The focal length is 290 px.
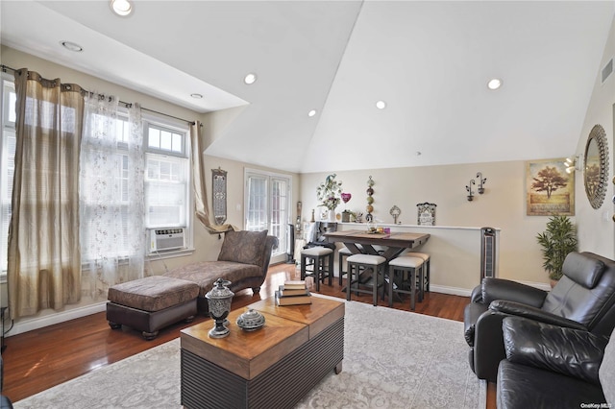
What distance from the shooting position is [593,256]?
2.15m

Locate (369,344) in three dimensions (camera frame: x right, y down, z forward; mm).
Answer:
(584, 1318, 2746)

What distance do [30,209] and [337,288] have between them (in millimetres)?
3898

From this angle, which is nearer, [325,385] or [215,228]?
[325,385]

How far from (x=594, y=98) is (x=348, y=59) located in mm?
3180

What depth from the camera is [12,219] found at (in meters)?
2.75

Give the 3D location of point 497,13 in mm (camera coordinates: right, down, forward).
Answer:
(2127, -2138, 3266)

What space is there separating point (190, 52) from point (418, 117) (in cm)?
354

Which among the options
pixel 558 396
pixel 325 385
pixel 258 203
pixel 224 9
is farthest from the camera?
pixel 258 203

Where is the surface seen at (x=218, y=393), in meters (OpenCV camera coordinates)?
(-0.49, 1.05, 1.62)

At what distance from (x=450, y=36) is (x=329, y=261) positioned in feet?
11.9

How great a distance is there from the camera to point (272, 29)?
3193 millimetres

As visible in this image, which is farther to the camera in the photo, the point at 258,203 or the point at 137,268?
the point at 258,203

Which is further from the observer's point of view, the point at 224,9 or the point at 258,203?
the point at 258,203

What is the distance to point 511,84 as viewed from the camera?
395 cm

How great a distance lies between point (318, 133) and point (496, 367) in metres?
4.80

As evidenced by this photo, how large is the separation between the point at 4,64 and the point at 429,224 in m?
6.02

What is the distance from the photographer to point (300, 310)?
2.16 meters

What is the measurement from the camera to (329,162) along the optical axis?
6398mm

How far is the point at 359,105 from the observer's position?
4996 millimetres

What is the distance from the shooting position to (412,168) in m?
5.60

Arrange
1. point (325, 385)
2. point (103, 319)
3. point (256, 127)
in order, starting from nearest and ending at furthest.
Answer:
point (325, 385) < point (103, 319) < point (256, 127)

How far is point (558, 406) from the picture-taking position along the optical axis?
4.01 ft
